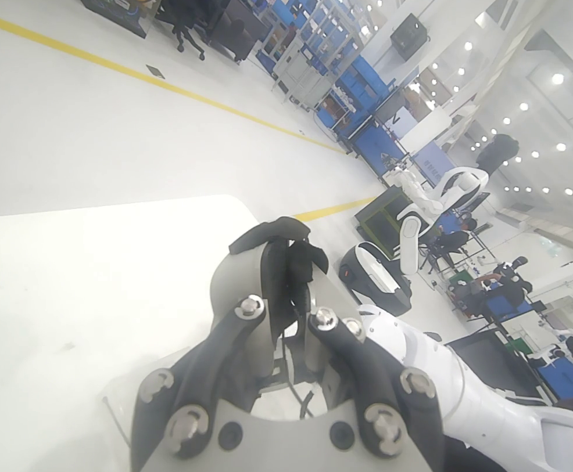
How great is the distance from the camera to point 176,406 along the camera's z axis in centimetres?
6.1

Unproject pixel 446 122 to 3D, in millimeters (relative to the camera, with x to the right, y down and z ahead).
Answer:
(3629, -2548, 5947)

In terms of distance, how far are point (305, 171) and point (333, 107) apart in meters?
3.046

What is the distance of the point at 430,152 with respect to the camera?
5.950 m

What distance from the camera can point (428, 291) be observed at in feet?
12.716

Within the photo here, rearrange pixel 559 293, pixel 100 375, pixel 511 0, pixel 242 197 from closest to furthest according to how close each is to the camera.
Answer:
pixel 100 375 < pixel 242 197 < pixel 511 0 < pixel 559 293

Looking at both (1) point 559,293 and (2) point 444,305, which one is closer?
(2) point 444,305

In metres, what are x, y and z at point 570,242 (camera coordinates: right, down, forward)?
(6.026, 0.158, 5.309)

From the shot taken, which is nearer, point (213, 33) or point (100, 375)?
point (100, 375)

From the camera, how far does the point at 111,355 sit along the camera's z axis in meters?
0.311

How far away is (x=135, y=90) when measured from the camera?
6.405ft

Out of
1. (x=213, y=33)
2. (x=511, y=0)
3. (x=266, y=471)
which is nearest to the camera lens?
(x=266, y=471)

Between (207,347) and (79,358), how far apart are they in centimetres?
31.5

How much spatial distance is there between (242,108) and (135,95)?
1514mm

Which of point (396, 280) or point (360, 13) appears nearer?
point (396, 280)

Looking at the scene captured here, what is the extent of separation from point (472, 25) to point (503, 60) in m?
0.936

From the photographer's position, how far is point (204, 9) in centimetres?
303.4

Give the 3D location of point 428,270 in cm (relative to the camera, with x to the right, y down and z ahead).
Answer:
(255.2, 64.5, 453.2)

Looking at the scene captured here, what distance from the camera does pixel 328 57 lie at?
4.947 meters

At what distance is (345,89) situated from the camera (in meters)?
5.469

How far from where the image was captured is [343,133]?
586.2 cm

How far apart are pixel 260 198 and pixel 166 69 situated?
1473 millimetres

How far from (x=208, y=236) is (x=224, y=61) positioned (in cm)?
416.7
